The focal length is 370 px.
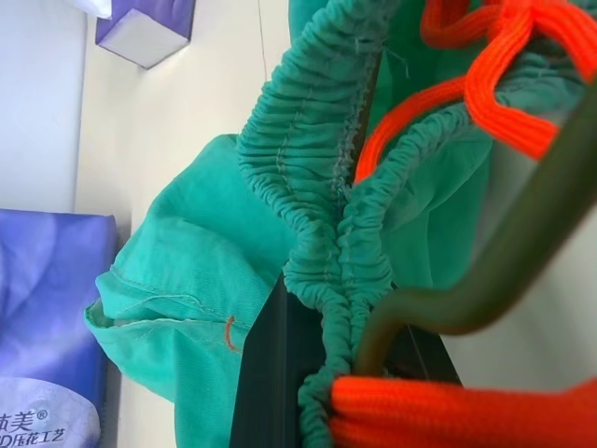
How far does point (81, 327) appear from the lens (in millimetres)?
331

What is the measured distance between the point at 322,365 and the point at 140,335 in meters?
0.104

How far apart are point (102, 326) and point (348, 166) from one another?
0.131 m

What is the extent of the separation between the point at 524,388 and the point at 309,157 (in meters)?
0.111

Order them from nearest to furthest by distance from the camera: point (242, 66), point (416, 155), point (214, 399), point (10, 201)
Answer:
point (416, 155) < point (214, 399) < point (242, 66) < point (10, 201)

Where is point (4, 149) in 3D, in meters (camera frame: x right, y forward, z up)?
(-0.379, 0.465, 0.097)

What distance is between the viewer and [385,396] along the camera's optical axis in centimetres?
5.7

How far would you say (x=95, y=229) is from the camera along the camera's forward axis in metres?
0.354

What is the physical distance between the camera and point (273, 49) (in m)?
0.268

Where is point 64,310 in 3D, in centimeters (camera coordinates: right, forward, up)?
(-21.3, 32.9, -7.8)

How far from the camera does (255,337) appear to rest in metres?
0.063

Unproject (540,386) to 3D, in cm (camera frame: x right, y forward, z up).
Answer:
(8.0, 11.9, -5.3)

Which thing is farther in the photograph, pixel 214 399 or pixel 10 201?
pixel 10 201

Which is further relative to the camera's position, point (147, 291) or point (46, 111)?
point (46, 111)

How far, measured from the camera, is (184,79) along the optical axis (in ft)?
1.182

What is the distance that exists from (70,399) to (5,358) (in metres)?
0.064

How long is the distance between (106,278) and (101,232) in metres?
0.227

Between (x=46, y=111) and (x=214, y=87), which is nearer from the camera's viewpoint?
(x=214, y=87)

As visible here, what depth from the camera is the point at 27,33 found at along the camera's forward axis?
52.2cm

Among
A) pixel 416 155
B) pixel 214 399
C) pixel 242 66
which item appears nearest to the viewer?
pixel 416 155

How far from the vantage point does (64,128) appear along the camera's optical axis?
0.521m

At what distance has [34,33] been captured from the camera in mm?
528

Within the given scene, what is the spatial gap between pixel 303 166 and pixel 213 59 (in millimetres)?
294
